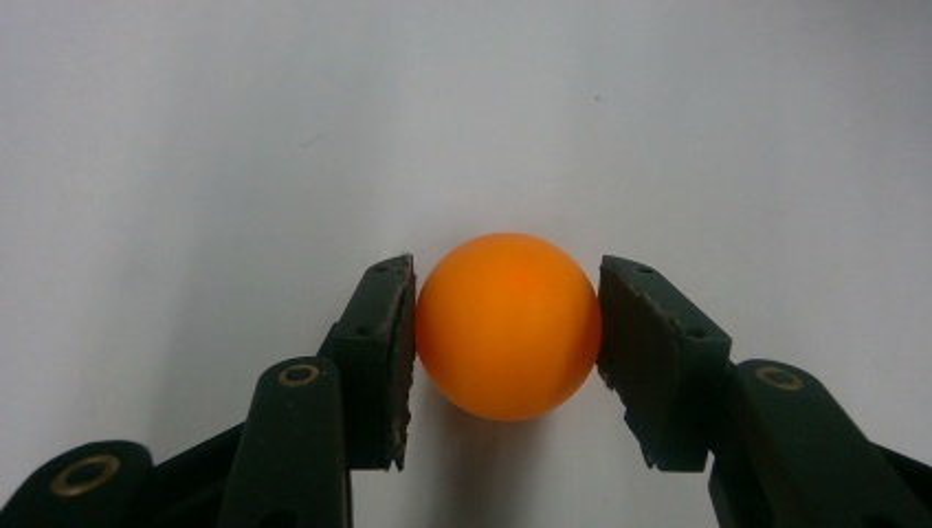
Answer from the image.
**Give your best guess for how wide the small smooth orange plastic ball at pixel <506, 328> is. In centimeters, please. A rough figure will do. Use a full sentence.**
The small smooth orange plastic ball at pixel <506, 328> has a width of 3 cm.

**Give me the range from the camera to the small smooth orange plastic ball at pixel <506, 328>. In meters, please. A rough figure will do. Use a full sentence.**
The distance between the lens and the small smooth orange plastic ball at pixel <506, 328> is 0.08 m.

